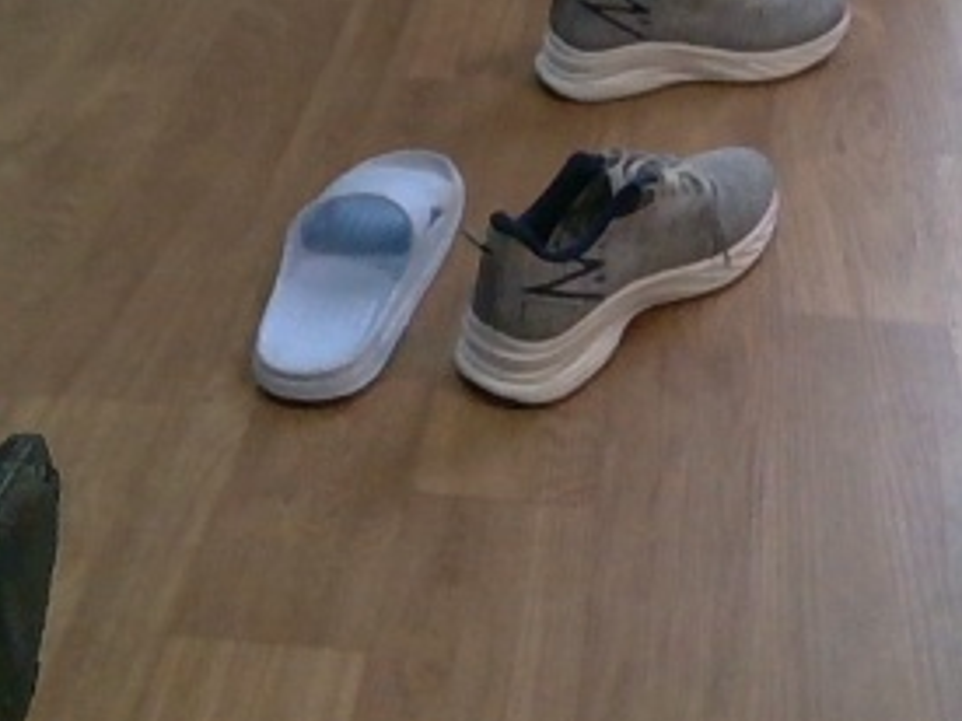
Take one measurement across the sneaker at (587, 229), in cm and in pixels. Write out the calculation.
Real size ≈ 10.0 cm
Opposite edges: (554, 180), (644, 310)
Size in pixels = √((644 − 554)² + (310 − 180)²) = 158 px
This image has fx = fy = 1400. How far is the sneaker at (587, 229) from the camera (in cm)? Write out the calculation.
Depth = focal length × real size ÷ size in pixels = 1400 × 10.0 ÷ 158 = 88.6 cm
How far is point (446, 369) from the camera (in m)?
0.869
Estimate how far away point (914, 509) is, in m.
0.766
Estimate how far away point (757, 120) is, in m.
1.118
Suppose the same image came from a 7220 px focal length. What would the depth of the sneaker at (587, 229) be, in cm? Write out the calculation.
Depth = focal length × real size ÷ size in pixels = 7220 × 10.0 ÷ 158 = 457.0 cm
